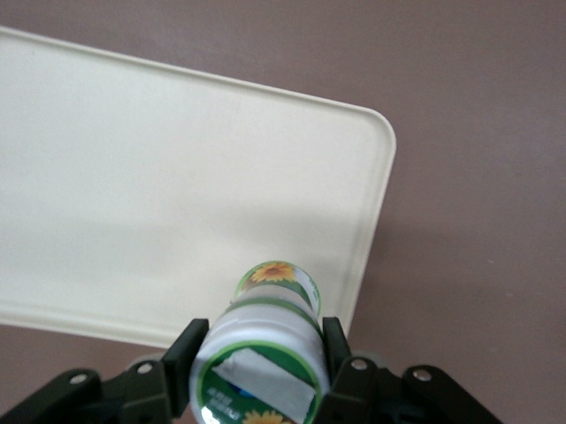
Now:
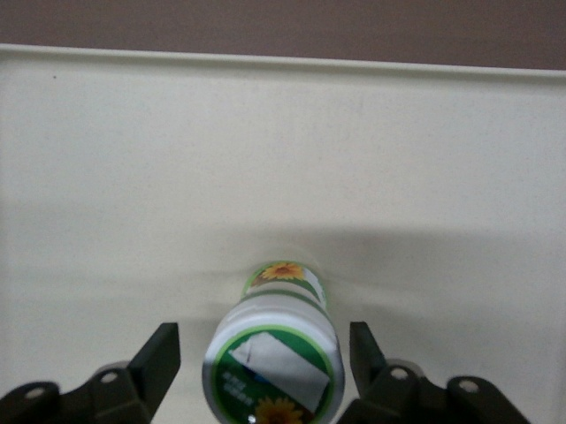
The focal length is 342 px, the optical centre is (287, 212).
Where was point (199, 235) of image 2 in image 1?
[128, 175]
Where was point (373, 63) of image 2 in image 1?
[249, 81]
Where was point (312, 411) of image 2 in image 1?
moved
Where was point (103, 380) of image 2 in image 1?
on the gripper
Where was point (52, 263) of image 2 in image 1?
[23, 182]
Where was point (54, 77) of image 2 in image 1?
[33, 53]
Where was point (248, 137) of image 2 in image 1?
[166, 116]
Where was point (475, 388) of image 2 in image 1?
on the gripper
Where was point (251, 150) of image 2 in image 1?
[167, 125]
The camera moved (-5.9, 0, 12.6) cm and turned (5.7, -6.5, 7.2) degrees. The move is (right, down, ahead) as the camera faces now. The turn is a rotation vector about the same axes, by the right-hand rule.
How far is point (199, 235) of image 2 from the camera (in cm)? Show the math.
Match in image 1: (128, 175)
Lens distortion: small
Without the rotation = (128, 175) rotated by (-5.7, 6.5, -7.2) degrees = (172, 227)
Shift in x = 172 - 199 = -27 px
Pixels from centre = 172 - 287 = -115 px
Depth = (focal length · move right - pixels from centre · move ahead) / shift = (342 · (-5.9) - (-115) · 12.6) / (-27) = (-2017.8 - (-1449)) / (-27) = -568.8 / (-27) = 21.1 cm
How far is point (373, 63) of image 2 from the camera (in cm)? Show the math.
Match in image 1: (249, 81)
Lens distortion: small
Without the rotation = (249, 81) rotated by (-5.7, 6.5, -7.2) degrees = (275, 123)
Shift in x = 275 - 373 = -98 px
Pixels from centre = 275 - 287 = -12 px
Depth = (focal length · move right - pixels from centre · move ahead) / shift = (342 · (-5.9) - (-12) · 12.6) / (-98) = (-2017.8 - (-151.2)) / (-98) = -1866.6 / (-98) = 19.0 cm
